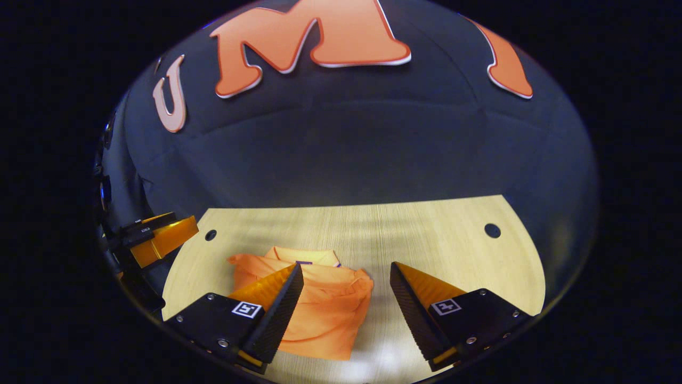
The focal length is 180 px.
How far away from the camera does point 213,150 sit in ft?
1.08

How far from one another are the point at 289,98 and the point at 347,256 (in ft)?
1.16

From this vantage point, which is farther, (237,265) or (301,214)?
(301,214)

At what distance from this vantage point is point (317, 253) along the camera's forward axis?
344mm

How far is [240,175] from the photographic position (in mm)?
395

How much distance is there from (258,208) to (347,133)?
0.39 meters

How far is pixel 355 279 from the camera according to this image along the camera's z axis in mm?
279

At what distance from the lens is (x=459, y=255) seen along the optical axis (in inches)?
10.89

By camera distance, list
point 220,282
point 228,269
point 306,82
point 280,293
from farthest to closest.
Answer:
point 228,269 > point 220,282 > point 306,82 > point 280,293

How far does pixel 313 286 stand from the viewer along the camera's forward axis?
270 mm

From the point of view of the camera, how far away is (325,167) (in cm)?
35.8

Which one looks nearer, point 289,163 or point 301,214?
point 289,163

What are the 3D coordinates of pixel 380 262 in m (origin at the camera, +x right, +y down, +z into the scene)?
(0.076, 0.147, 0.310)

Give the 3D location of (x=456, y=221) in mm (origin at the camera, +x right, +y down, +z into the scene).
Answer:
(284, 69, 354)

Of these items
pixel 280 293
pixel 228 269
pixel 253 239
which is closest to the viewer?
pixel 280 293

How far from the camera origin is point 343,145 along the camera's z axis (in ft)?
1.03

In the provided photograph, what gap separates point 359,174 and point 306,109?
0.19 meters

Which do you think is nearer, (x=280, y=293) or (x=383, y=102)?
(x=280, y=293)

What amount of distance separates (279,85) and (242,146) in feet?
0.59

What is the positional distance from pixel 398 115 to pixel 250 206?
504 millimetres

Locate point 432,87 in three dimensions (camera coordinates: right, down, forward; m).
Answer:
(0.145, -0.199, 0.193)

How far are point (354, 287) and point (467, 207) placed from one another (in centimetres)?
37.0

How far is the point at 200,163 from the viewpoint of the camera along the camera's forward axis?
0.37m
